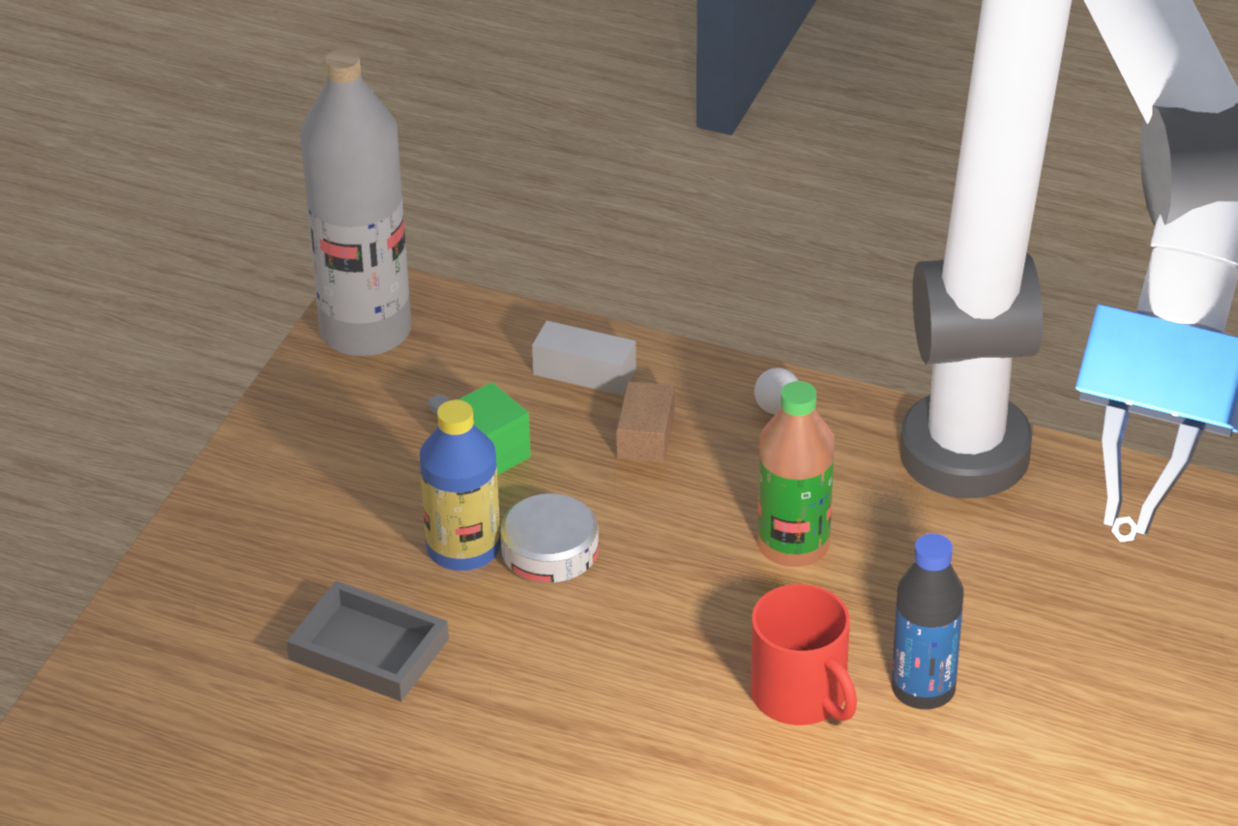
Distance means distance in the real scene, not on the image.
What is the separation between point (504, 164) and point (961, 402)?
1.646 meters

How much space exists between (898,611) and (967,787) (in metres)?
0.154

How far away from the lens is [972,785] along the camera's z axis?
8.591 feet

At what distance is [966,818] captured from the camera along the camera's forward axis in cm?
259.2

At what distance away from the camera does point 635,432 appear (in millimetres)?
2893

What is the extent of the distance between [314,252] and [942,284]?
0.603m

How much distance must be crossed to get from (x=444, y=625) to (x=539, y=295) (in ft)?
4.828

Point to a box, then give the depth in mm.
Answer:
[645, 422], 2901 mm

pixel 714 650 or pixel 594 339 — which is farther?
pixel 594 339

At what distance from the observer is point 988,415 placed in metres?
2.840

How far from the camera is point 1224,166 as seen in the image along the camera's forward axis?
2.260 metres

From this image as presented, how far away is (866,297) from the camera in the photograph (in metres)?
4.153

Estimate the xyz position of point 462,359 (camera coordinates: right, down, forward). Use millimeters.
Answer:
(-147, -51, 3025)

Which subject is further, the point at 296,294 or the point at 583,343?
the point at 296,294

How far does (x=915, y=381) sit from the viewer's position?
402.8 cm

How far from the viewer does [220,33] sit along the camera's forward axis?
461.5 centimetres

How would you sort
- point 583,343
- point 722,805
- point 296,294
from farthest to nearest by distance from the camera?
point 296,294 > point 583,343 > point 722,805

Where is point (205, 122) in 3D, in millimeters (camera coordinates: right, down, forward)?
(-574, -404, 4455)
